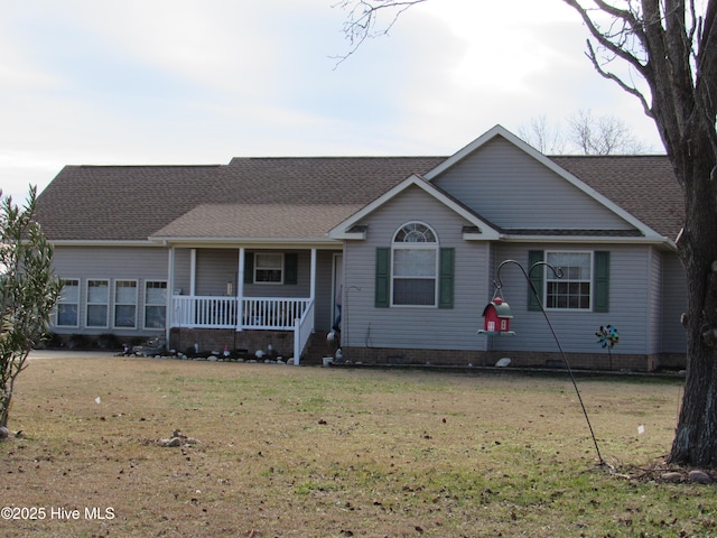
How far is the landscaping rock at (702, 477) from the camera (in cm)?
816.4
